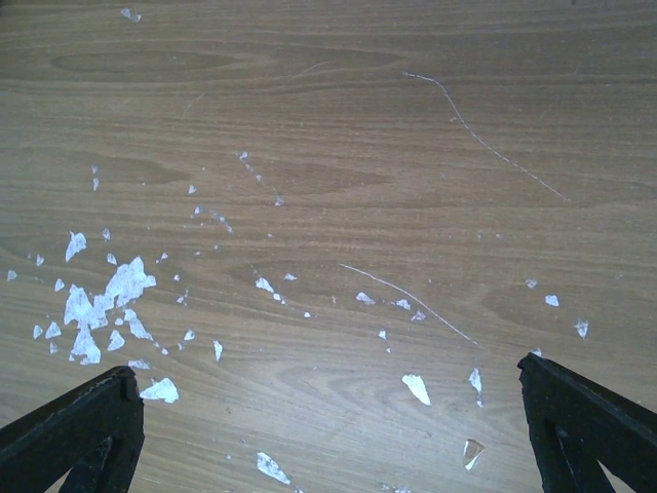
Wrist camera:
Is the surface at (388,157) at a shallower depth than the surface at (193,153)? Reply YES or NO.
YES
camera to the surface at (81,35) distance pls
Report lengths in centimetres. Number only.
29.7
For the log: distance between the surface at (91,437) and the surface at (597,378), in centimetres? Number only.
23.6
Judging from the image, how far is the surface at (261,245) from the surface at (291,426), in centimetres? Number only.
12.1
